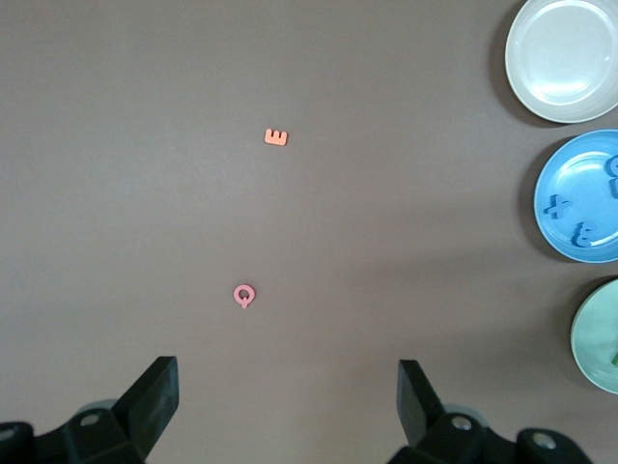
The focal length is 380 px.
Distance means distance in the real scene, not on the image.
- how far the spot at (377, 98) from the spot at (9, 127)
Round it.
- 23 inches
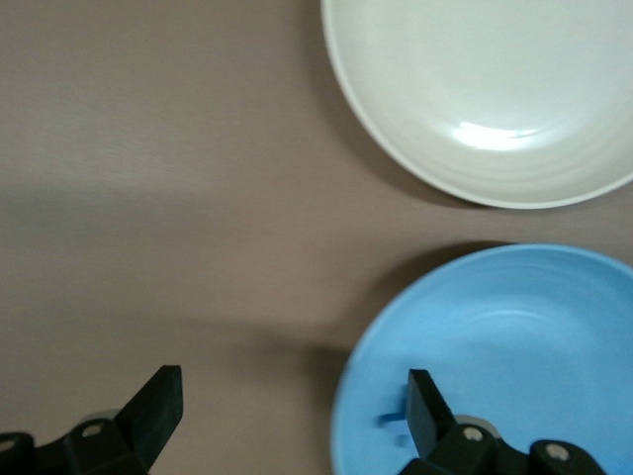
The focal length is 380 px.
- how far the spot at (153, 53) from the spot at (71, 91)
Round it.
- 2 inches
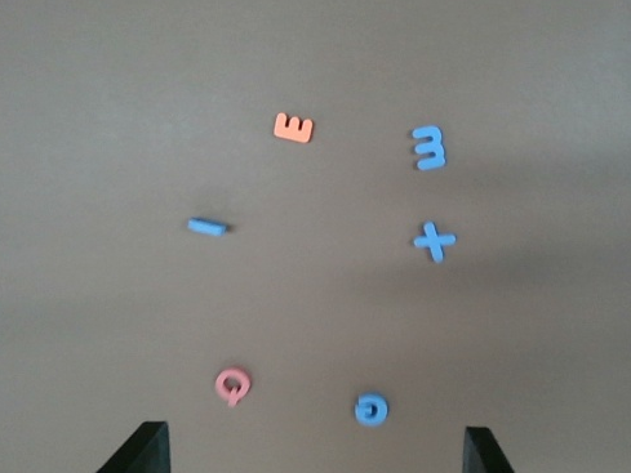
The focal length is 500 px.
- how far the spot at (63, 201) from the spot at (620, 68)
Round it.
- 20 inches
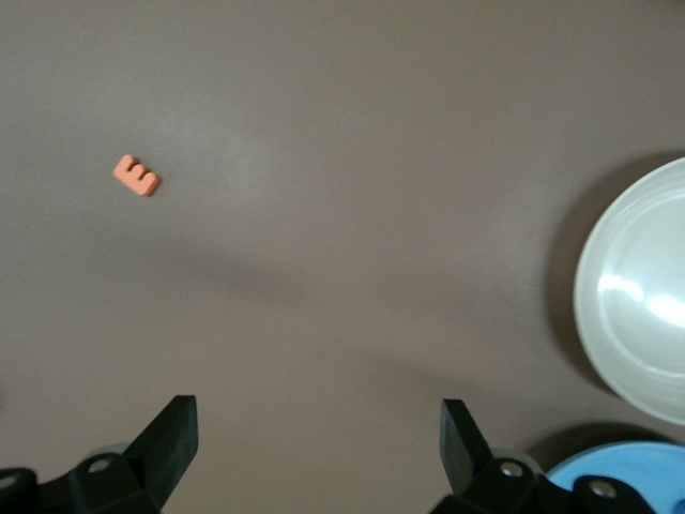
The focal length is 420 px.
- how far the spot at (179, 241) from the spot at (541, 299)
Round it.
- 12 inches
